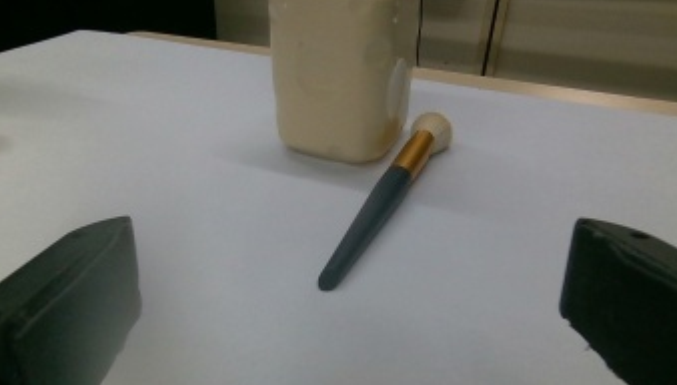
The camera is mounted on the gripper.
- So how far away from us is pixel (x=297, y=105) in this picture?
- Seen from the camera, pixel (x=297, y=105) lies at a depth of 0.287 m.
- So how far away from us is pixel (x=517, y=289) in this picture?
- Seen from the camera, pixel (x=517, y=289) lies at a depth of 0.208 m.
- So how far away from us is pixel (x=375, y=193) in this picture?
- Seen from the camera, pixel (x=375, y=193) lies at a depth of 0.252 m.
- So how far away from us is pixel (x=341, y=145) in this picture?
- Seen from the camera, pixel (x=341, y=145) lies at a depth of 0.291 m.
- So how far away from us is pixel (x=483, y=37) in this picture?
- Seen from the camera, pixel (x=483, y=37) lies at a depth of 1.431 m.
